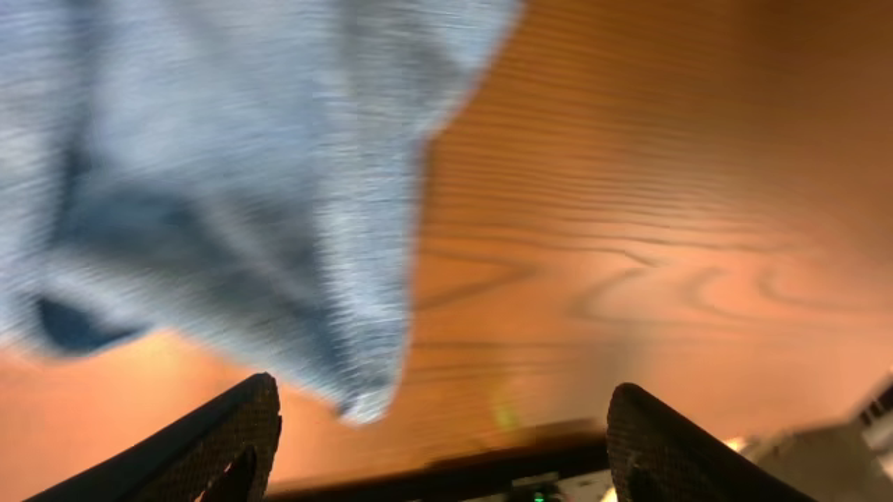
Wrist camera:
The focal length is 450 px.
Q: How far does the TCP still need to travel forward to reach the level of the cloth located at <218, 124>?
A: 10.1 centimetres
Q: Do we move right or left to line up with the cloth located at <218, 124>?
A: left
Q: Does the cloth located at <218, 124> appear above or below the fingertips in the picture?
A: above
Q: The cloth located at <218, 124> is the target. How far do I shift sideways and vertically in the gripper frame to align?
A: left: 8.5 centimetres and up: 4.3 centimetres
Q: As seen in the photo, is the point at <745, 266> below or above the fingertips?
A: above
